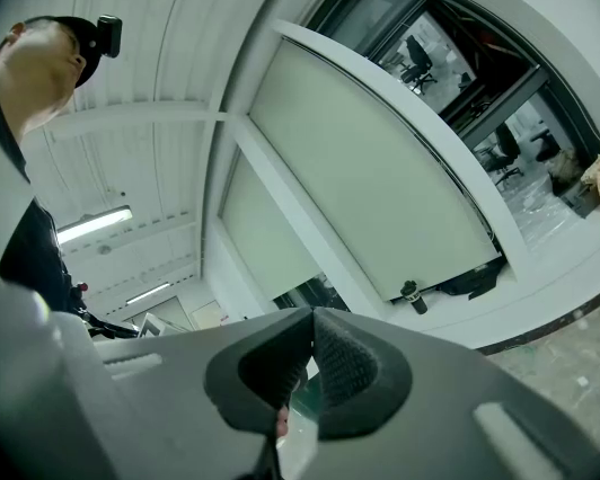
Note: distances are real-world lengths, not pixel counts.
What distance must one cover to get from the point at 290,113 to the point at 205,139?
0.970 meters

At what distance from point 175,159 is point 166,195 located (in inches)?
23.34

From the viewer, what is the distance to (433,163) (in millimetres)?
570

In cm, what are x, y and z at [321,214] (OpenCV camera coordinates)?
(14.6, -17.0, 112.0)

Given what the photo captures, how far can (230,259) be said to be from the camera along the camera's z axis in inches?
94.43

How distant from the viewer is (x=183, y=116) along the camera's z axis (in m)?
1.098

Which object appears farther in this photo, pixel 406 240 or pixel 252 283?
pixel 252 283

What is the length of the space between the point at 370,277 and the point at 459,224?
603mm

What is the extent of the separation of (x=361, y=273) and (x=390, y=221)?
15.51 inches

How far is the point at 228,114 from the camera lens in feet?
4.257

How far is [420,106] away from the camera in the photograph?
426mm

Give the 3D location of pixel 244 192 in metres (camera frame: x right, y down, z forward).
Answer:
(-0.627, -0.525, 1.819)

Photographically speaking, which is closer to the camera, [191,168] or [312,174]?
[312,174]

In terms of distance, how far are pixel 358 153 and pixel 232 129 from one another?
1.217 metres

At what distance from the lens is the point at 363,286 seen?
3.253 feet

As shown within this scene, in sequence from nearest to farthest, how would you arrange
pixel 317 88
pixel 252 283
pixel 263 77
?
pixel 317 88, pixel 263 77, pixel 252 283

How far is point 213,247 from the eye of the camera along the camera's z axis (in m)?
2.869

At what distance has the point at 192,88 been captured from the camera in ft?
3.358

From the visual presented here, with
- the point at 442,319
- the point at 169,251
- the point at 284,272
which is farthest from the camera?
the point at 169,251

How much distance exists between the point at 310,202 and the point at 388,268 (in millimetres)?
657

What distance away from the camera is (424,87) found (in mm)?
2055

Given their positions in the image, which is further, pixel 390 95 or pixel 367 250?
pixel 367 250

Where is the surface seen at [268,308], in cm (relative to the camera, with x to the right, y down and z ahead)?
(-43.4, 93.8, 227.6)
